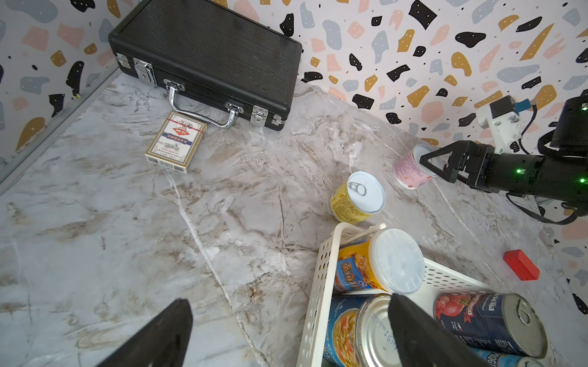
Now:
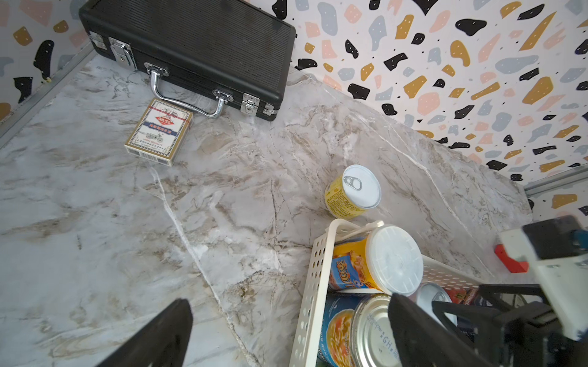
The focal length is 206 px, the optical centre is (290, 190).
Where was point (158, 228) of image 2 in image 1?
[173, 231]
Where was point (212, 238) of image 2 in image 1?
[224, 241]
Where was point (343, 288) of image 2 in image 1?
[348, 290]
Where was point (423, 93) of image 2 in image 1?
[426, 102]
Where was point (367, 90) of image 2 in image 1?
[372, 100]
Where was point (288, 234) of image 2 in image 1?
[295, 237]
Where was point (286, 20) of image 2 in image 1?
[293, 37]
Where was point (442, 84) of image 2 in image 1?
[445, 94]
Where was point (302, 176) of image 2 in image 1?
[308, 183]
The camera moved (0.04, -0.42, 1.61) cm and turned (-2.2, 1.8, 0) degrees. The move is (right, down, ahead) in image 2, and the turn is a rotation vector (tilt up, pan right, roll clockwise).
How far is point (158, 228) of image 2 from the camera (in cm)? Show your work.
Match in image 1: (173, 231)
Lens distortion: small
Corrected for the turn = (173, 231) rotated by (2.2, -1.8, 0) degrees = (165, 224)
Disparity in x = 165 − 158 = 7 px, too small to triangulate
Depth ≈ 27.1 cm
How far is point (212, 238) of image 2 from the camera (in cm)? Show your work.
Match in image 1: (224, 241)
Lens distortion: small
Corrected for the turn = (224, 241) rotated by (2.2, -1.8, 0) degrees = (217, 233)
Disparity in x = 217 − 212 = 5 px, too small to triangulate
Depth ≈ 28.9 cm
